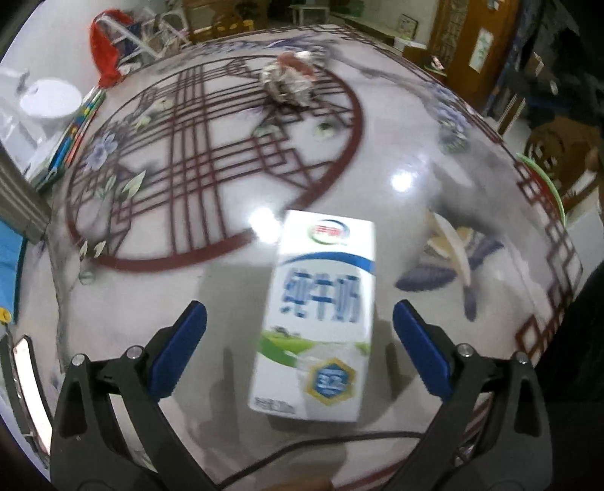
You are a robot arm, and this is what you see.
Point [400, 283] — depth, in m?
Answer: 0.149 m
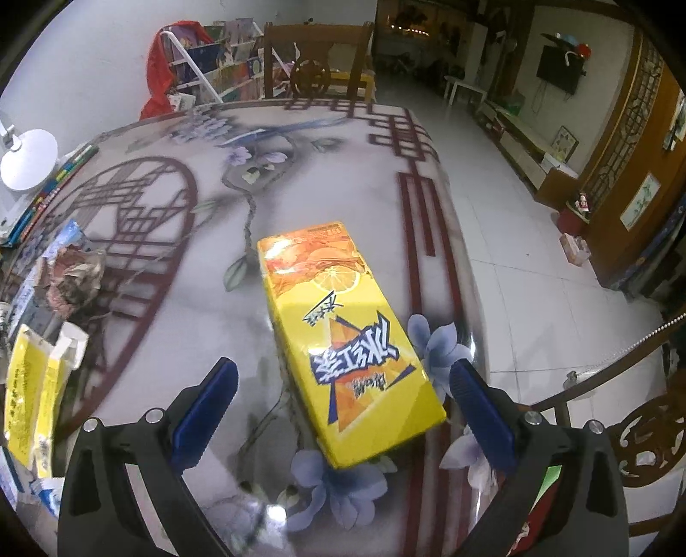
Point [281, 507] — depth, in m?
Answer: 0.101 m
